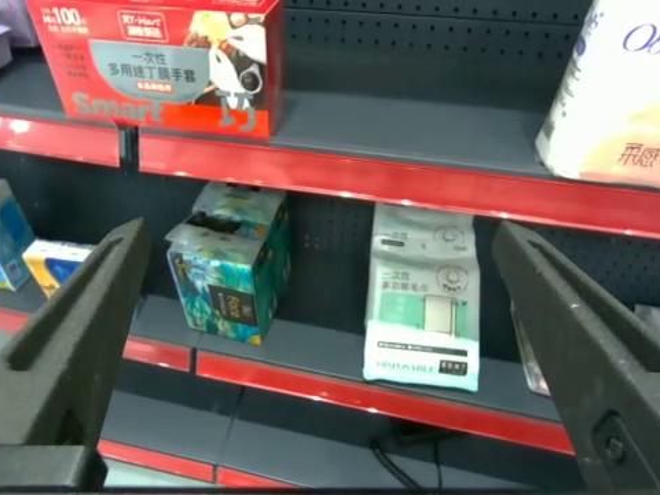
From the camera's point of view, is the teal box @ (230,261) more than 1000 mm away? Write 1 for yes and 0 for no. 0
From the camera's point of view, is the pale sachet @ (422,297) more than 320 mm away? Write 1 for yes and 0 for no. 1
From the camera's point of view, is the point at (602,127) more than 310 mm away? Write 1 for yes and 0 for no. 1
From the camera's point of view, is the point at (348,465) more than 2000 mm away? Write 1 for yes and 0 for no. 0
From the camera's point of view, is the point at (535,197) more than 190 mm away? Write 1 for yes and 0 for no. 1
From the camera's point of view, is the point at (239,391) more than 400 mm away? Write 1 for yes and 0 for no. 1
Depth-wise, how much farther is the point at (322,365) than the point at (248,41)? 294 mm
